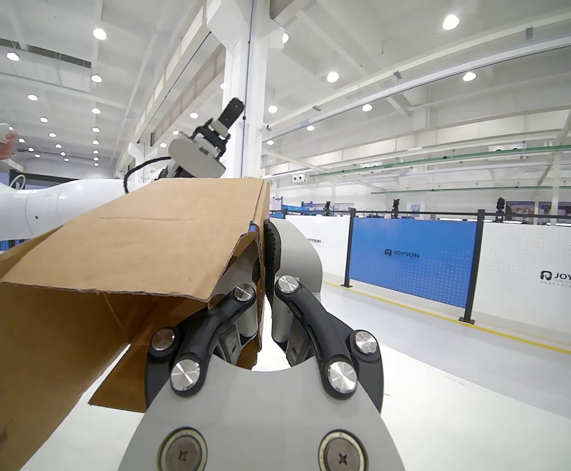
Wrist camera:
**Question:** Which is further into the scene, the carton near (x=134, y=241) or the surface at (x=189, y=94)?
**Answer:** the surface at (x=189, y=94)

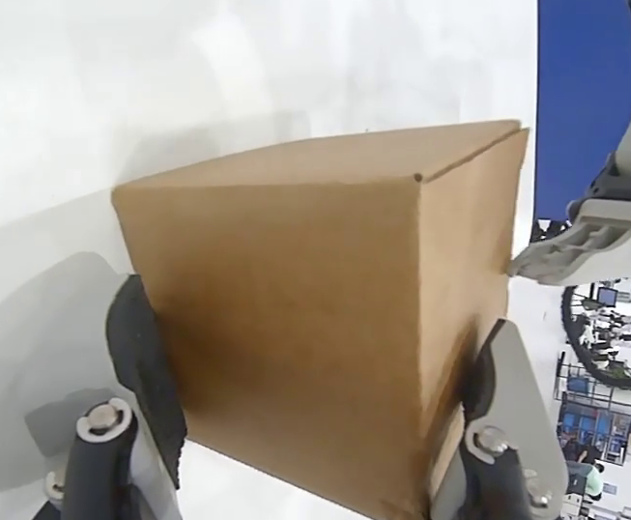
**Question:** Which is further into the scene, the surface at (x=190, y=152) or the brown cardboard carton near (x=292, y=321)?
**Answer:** the surface at (x=190, y=152)

